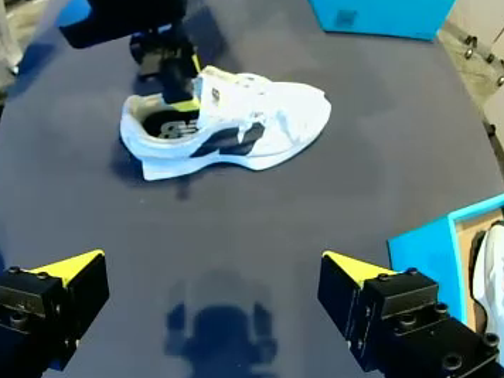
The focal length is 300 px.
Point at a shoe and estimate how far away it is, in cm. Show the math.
Position in the image: (254, 122)
Edges: (220, 70), (229, 161)
Size in pixels = √((229 - 220)² + (161 - 70)²) = 91 px
Actual size ≈ 12.1 cm
Depth = focal length × actual size / size in pixels = 300 × 12.1 / 91 = 39.9 cm
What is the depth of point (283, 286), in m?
0.35
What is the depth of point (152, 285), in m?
0.35
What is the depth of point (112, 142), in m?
0.44
